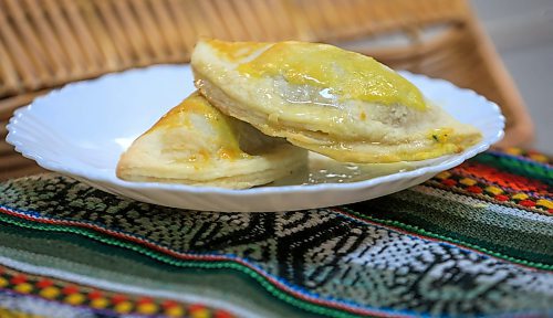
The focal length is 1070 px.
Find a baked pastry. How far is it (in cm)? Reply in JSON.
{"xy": [326, 102], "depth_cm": 41.8}
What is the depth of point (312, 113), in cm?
41.4
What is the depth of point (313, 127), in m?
0.41
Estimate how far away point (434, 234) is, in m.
0.40
